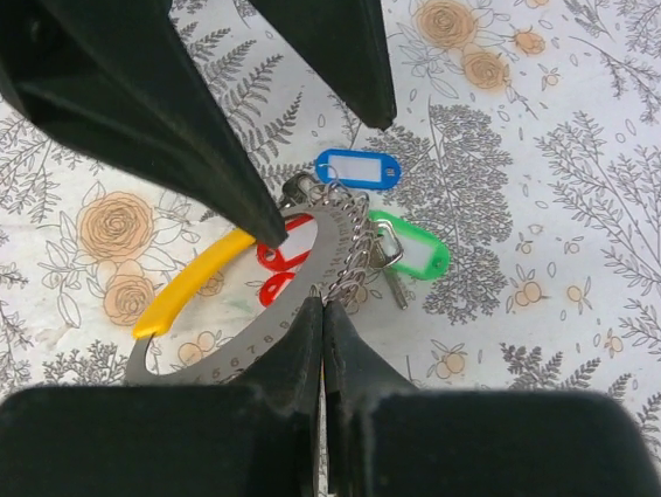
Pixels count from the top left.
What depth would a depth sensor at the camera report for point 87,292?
Roughly 23.2cm

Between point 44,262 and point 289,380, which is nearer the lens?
Point 289,380

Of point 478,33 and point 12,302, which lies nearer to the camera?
Point 12,302

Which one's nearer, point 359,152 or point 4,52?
Point 4,52

